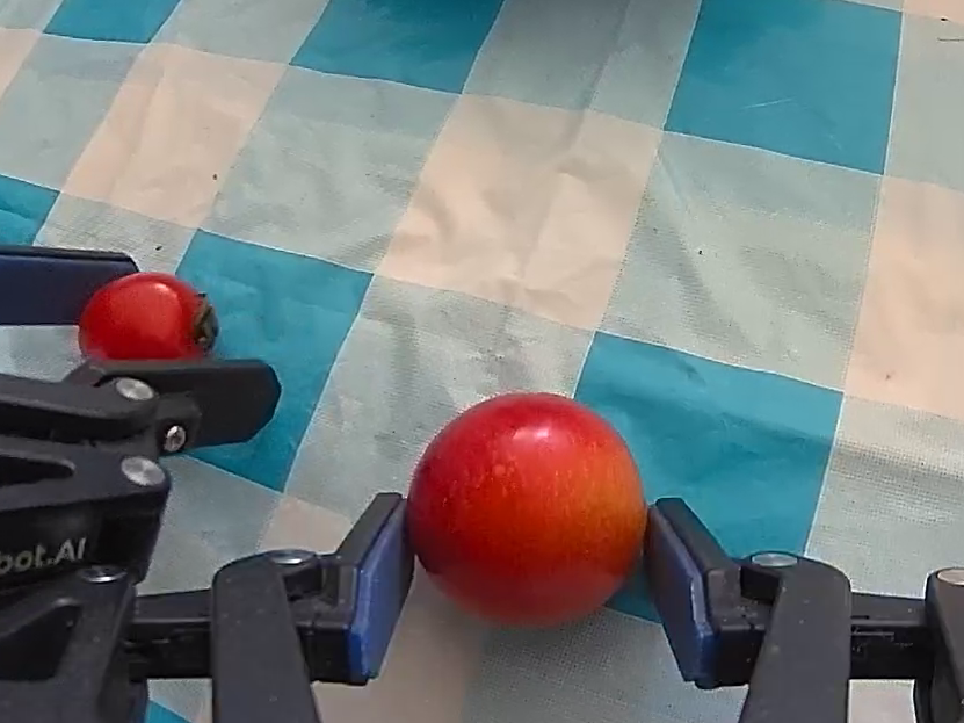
**From this photo, how wide is the larger round red fruit at column 528, row 513? Tell me briefly.**
Around 3.6 cm across.

**Along the viewing direction, how far away is the larger round red fruit at column 528, row 513? Tell me briefly.**
Around 12.2 cm.

